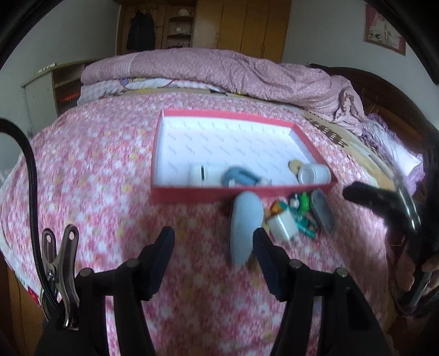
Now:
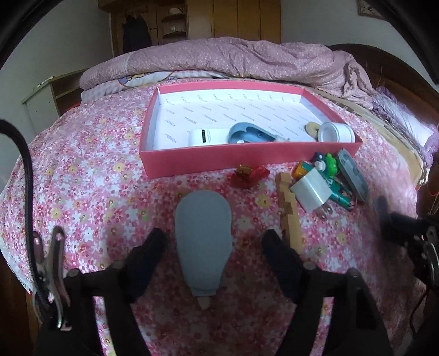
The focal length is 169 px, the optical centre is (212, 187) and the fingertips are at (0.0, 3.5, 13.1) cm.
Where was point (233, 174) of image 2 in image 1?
[222, 207]
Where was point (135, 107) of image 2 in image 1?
[139, 124]
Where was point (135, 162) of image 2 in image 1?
[141, 186]
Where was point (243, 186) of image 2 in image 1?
[230, 217]
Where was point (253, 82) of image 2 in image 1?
[248, 113]
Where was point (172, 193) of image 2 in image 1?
[174, 219]
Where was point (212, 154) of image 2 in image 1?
[208, 192]
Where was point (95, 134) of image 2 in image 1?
[101, 149]
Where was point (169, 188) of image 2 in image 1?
[172, 214]
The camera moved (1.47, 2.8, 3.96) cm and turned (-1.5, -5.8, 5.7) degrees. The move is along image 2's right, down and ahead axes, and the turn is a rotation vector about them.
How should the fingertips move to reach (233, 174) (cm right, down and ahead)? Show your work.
Same point in image 1: (222, 207)
Lens distortion: small
Without the rotation = (222, 207) rotated by (1.5, 5.8, -5.7) degrees = (241, 201)
Parallax in y = 201 - 174 = 27 px
Pixels from centre = 201 - 187 = 14 px
Depth = (focal length * move down - pixels from centre * move ahead) / parallax = (169 * 2.8 - 14 * 3.96) / 27 = (473.2 - 55.44) / 27 = 417.76 / 27 = 15.5 cm
Right of the camera = (x - centre x) * depth / focal length = (233 - 212) * 15.5 / 169 = 1.9 cm
Down from the camera = (y - centre y) * depth / focal length = (174 - 187) * 15.5 / 169 = -1.2 cm
Offset = (right, down, depth) - fingertips = (1.9, -1.2, 15.5) - (0.0, 3.5, 13.1) = (1.9, -4.7, 2.4) cm
Would the fingertips close on that exact spot? no
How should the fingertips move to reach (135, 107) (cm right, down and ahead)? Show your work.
Same point in image 1: (139, 124)
Lens distortion: too large to triangulate
Depth ≈ 24.9 cm
Right of the camera ≈ -13.4 cm
Down from the camera ≈ -14.0 cm
Offset = (right, down, depth) - fingertips = (-13.4, -14.0, 24.9) - (0.0, 3.5, 13.1) = (-13.4, -17.5, 11.8) cm
Would the fingertips close on that exact spot? no
